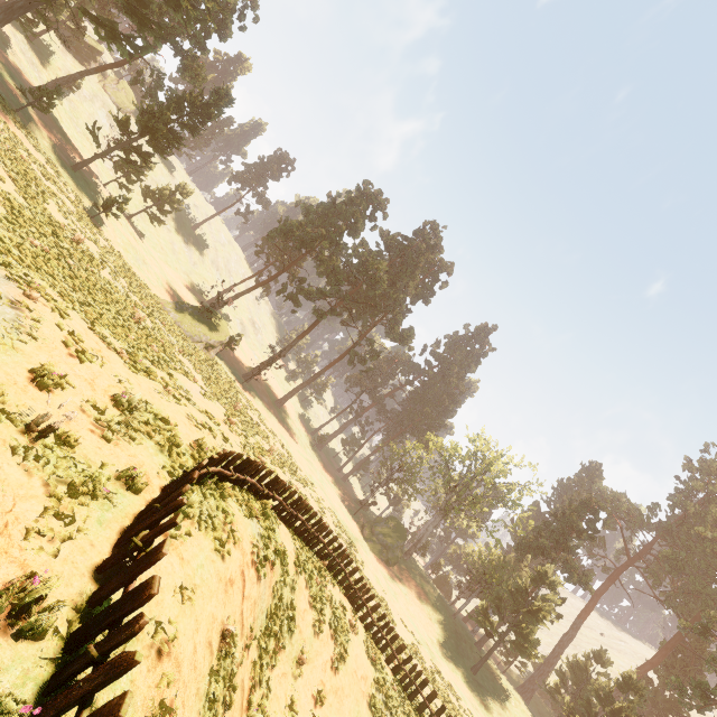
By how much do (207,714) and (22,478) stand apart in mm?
5372

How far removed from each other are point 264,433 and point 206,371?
812 cm

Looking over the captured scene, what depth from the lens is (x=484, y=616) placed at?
38750mm

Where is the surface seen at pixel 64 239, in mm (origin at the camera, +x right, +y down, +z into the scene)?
(-14727, -5975, 17953)

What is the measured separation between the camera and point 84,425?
24.9ft

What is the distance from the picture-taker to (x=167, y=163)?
245 feet

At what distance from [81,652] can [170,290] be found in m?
44.0

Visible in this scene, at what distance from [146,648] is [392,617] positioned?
2937 centimetres

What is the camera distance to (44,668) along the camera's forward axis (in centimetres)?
411

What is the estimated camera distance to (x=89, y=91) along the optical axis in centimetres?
5056

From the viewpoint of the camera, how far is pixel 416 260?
2026 inches

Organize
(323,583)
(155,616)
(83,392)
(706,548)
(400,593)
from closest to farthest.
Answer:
(155,616) < (83,392) < (323,583) < (400,593) < (706,548)

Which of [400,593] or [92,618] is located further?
[400,593]

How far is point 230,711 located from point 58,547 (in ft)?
20.6

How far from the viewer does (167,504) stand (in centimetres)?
630

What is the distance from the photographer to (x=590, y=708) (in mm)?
36219

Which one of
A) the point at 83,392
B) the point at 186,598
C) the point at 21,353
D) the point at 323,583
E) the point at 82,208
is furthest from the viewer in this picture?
the point at 82,208

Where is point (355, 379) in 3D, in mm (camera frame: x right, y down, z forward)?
(-551, 4076, 70500)

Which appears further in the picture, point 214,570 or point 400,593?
point 400,593

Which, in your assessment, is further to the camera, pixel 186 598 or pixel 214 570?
pixel 214 570

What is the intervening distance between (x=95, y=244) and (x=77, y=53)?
52086mm

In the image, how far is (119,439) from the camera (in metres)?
8.09

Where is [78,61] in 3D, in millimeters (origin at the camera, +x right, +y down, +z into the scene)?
(-40787, -43403, 52312)
